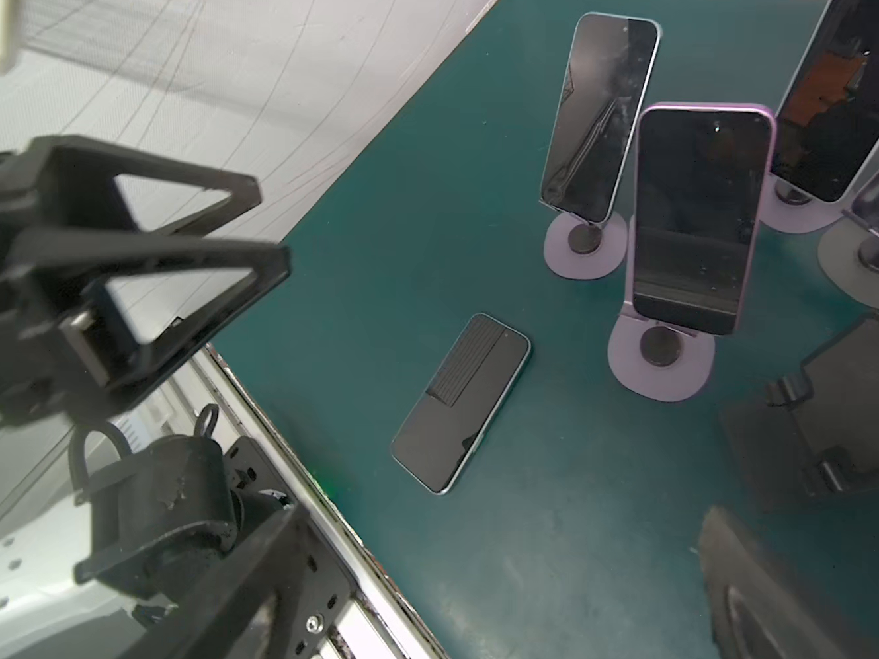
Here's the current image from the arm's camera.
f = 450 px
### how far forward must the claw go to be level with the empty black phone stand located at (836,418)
13.3 cm forward.

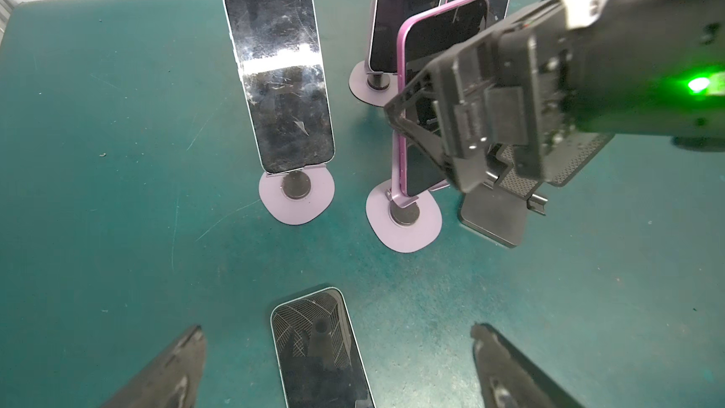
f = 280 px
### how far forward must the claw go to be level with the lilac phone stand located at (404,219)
20.2 cm forward.

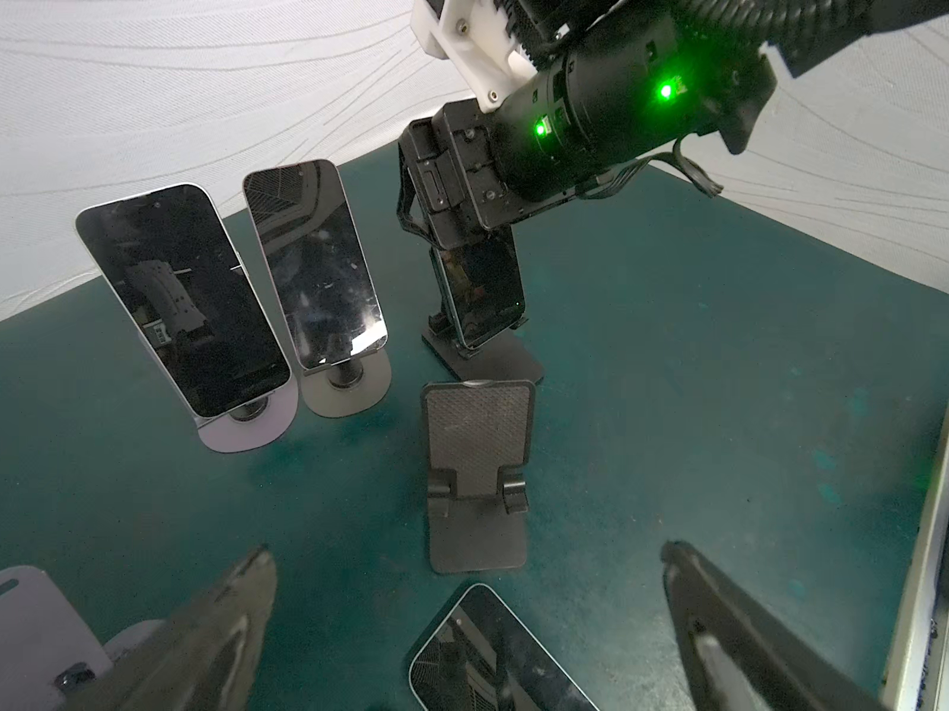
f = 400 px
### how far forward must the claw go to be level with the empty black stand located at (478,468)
13.9 cm forward.

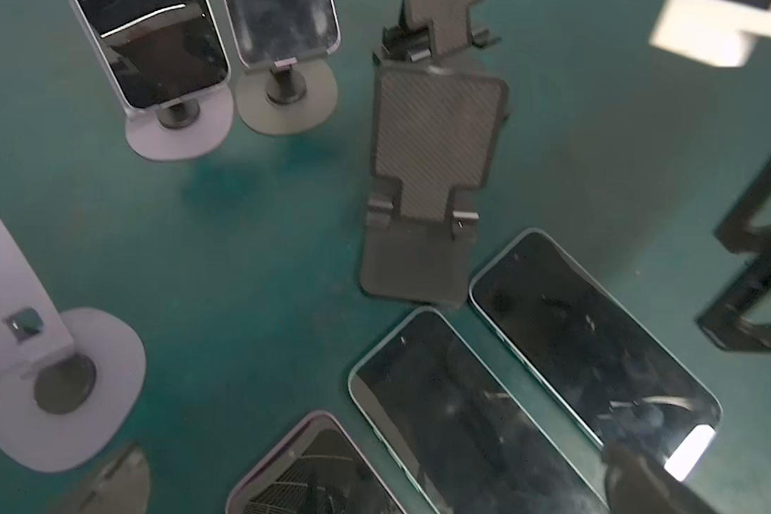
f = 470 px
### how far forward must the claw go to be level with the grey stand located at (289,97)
31.5 cm forward.

